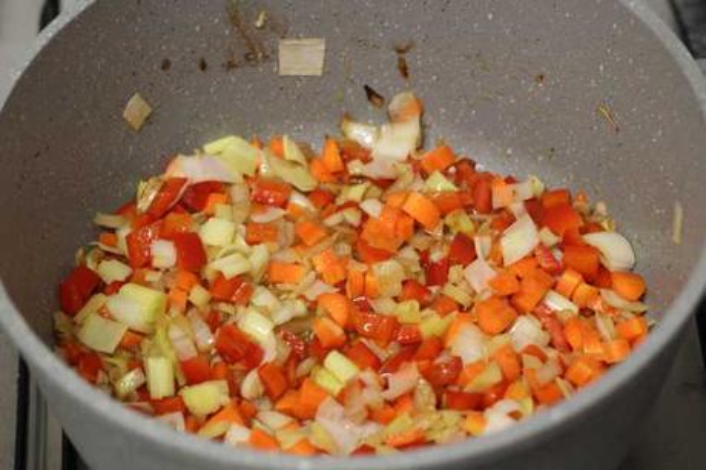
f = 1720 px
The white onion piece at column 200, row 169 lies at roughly 68.0 cm from the camera.
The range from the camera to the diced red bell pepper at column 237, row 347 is 62.1 cm.
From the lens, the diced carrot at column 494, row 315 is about 63.1 cm away.
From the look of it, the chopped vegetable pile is 64.5 cm from the camera.
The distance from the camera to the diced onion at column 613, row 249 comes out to 65.5 cm.
